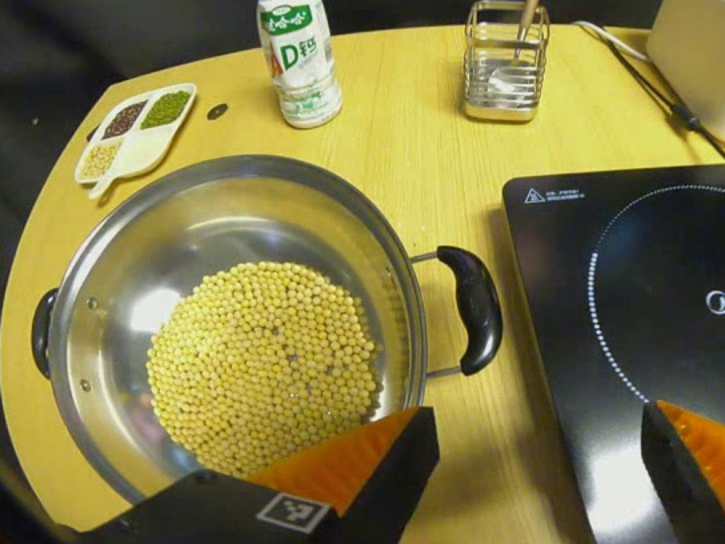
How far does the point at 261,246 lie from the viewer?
0.33m

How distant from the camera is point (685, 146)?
0.30m

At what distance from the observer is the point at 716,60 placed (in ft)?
0.82

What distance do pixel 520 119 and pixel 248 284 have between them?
0.964ft

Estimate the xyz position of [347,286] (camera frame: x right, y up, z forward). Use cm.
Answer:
(-1.1, -1.1, 30.3)

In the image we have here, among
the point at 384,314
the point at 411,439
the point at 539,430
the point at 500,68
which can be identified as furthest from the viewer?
the point at 500,68

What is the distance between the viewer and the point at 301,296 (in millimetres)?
316

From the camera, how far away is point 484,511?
0.678 feet

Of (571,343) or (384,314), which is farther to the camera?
(384,314)

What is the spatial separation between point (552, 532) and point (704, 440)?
149mm

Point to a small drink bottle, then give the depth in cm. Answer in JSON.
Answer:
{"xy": [295, 59], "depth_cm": 34.4}

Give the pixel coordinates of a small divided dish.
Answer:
[135, 131]

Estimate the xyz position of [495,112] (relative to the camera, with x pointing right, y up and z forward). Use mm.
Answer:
(116, 169, 357)

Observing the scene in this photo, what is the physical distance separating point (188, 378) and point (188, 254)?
0.11 metres

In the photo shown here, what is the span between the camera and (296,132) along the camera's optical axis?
1.387 ft

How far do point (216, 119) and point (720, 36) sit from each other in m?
0.56

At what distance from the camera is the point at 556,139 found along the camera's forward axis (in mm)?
345

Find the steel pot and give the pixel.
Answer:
(121, 284)

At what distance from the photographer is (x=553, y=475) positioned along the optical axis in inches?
8.06

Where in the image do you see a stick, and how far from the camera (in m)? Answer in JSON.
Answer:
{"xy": [503, 76], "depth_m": 0.330}

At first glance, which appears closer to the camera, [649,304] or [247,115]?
[649,304]

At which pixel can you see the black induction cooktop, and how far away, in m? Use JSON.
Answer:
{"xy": [721, 319], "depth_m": 0.167}

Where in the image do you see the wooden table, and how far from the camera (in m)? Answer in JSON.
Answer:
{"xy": [441, 174], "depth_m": 0.352}
